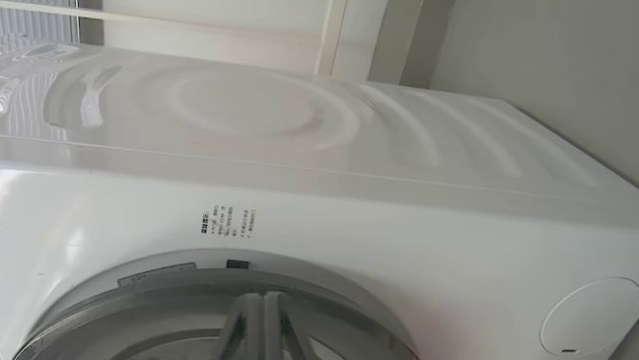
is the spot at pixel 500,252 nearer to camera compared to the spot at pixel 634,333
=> Yes.
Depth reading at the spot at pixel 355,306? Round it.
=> 42 centimetres.
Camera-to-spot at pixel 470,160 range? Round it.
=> 56 centimetres.
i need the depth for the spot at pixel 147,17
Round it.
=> 126 centimetres.
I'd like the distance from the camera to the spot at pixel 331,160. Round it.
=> 50 centimetres.
